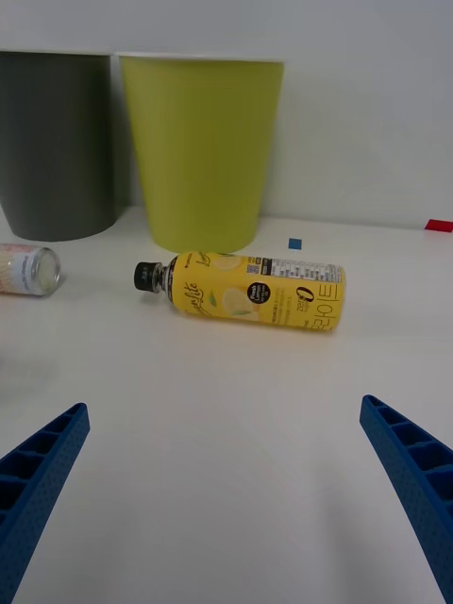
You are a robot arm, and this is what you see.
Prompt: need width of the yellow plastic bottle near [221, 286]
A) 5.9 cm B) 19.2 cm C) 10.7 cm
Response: A

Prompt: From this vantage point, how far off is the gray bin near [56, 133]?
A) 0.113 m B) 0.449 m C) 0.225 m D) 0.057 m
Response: B

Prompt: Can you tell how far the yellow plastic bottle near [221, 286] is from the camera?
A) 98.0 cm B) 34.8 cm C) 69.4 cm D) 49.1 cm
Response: B

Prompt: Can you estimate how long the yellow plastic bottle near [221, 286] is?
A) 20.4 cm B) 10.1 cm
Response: A

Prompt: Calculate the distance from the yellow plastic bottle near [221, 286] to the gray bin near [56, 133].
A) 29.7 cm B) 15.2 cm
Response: A

